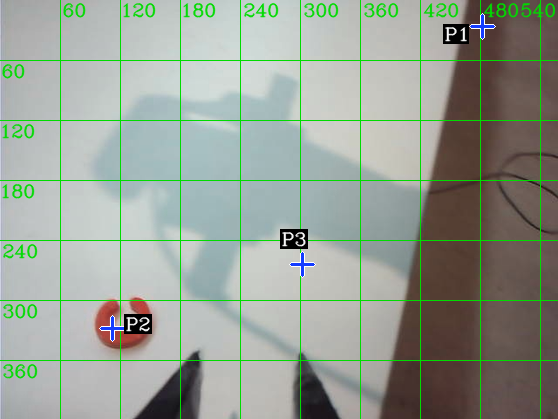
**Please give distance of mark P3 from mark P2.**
Around 10.0 centimeters

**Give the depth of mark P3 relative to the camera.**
Around 22.2 centimeters

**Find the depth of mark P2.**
Around 17.9 centimeters

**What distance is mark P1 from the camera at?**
Around 201.7 centimeters

